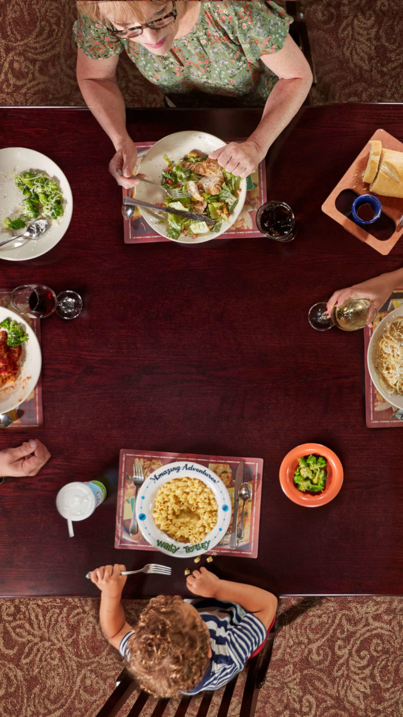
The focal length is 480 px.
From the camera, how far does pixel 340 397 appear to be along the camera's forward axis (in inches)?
62.2

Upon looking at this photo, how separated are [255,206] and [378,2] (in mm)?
1906

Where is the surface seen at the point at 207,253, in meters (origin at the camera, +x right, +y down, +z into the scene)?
(0.02, -0.35, 1.61)

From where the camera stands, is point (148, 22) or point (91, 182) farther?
point (91, 182)

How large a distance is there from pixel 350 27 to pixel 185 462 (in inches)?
98.9

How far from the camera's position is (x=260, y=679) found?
1.80m

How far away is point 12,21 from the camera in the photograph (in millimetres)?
2674

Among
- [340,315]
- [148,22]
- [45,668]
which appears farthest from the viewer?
[45,668]

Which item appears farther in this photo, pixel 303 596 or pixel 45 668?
pixel 45 668

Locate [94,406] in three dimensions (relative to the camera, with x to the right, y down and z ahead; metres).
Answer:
(-0.36, 0.16, 1.61)

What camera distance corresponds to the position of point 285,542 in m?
1.57

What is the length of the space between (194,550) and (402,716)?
6.43ft

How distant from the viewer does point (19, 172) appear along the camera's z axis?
1.61 meters

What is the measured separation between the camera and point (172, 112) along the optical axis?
1604 mm

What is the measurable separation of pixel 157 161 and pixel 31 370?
2.62ft

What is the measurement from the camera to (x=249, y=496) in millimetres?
1574

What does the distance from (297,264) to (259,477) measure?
2.34 ft

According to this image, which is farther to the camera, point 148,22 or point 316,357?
point 316,357

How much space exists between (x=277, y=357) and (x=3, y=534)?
3.54ft

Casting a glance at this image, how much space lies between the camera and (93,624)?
8.50 ft

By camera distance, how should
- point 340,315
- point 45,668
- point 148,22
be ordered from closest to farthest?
point 148,22
point 340,315
point 45,668

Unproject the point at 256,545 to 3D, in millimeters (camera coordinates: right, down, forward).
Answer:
(179, 607, 1571)

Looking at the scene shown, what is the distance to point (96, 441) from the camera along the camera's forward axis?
5.26 ft
